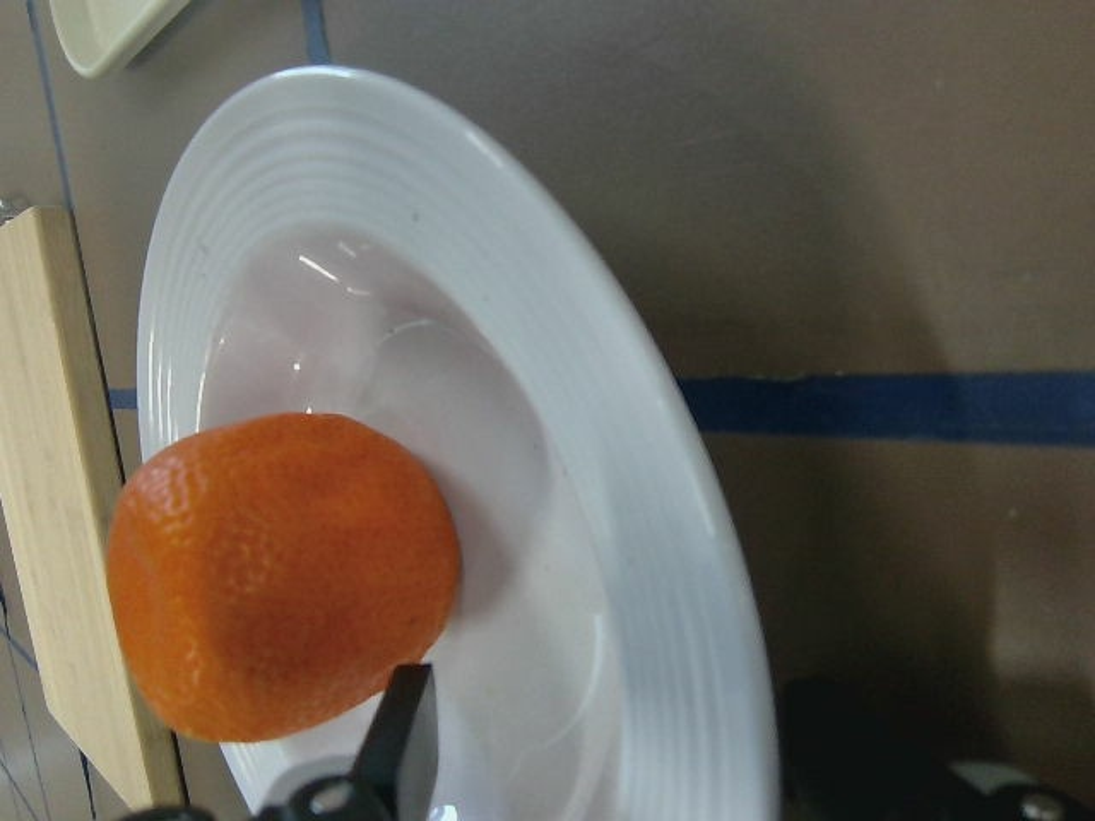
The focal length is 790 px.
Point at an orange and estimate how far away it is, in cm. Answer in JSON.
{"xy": [283, 560], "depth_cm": 15.5}
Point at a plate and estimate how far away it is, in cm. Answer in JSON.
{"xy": [360, 260], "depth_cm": 17.0}
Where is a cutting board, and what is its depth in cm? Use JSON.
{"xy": [59, 454], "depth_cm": 41.9}
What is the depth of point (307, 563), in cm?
15.7
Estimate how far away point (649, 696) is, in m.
0.116
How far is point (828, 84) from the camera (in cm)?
11.6
